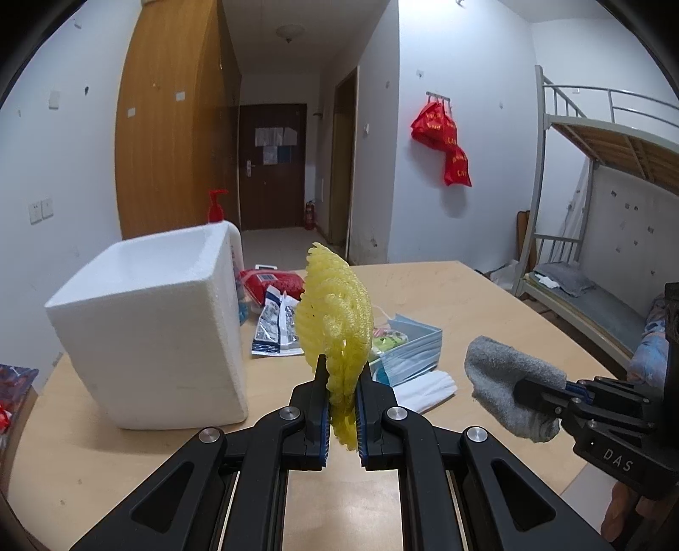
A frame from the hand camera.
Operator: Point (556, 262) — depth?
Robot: 140.2 cm
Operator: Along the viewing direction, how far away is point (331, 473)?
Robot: 18.9 cm
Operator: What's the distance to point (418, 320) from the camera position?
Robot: 41.8 cm
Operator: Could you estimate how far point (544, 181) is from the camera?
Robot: 166.8 cm
